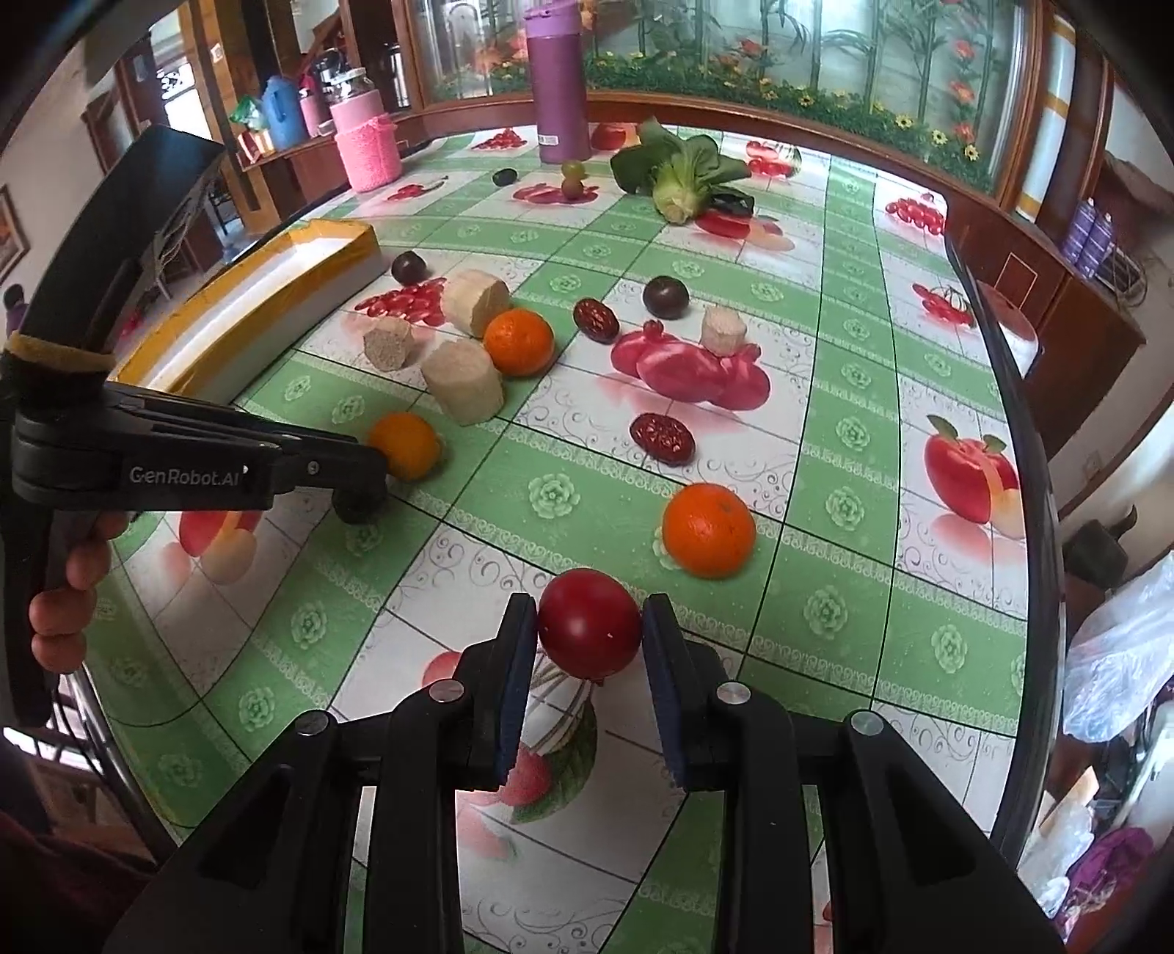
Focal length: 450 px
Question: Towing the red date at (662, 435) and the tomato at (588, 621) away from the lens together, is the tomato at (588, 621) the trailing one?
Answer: yes

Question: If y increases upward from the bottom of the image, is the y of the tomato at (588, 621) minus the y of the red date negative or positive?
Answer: negative

